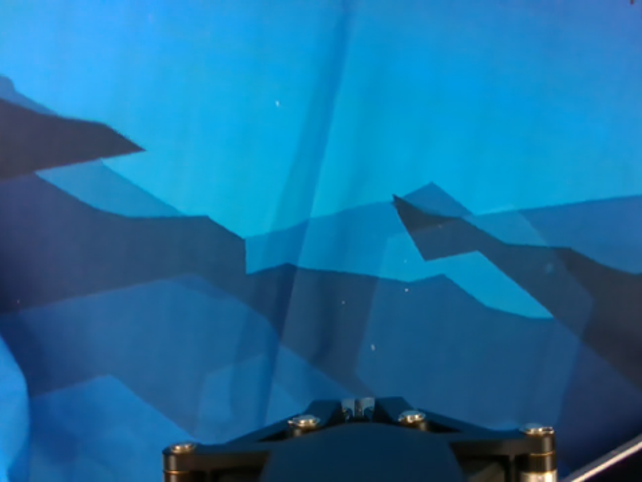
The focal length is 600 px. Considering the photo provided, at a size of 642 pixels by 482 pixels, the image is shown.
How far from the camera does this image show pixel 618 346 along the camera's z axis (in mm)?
459

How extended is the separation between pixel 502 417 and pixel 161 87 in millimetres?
339

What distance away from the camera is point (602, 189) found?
44.2 cm

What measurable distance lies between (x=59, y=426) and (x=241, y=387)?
0.392 feet

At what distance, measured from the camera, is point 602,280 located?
17.74 inches

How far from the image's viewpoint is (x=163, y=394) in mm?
419

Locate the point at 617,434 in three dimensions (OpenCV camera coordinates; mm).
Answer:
(236, 154, 467)

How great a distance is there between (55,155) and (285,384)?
211mm

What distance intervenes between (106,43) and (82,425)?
9.75 inches

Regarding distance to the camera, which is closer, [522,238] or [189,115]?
[189,115]

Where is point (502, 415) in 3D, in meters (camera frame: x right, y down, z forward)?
(0.139, 0.134, 0.453)

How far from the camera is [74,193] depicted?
397 millimetres

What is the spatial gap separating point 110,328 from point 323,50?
0.23 m

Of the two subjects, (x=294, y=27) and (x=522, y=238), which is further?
(x=522, y=238)

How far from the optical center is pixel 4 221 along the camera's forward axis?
394 mm

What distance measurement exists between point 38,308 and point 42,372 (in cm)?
4.3

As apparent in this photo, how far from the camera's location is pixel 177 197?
0.41 metres

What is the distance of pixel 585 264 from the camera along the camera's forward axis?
447 mm

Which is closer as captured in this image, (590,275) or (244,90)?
(244,90)

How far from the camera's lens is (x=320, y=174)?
0.41 metres

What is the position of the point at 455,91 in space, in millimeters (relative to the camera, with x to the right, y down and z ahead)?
(94, -105, 420)
